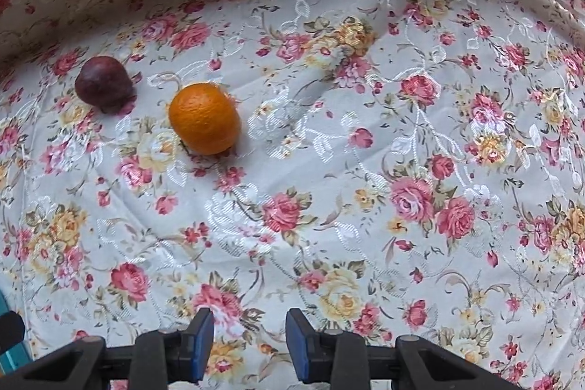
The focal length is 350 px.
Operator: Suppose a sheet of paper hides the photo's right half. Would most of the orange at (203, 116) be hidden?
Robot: no
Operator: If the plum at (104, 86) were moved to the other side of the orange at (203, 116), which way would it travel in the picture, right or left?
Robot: right
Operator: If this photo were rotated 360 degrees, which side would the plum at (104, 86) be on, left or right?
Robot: left
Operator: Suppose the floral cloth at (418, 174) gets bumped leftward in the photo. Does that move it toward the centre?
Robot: yes
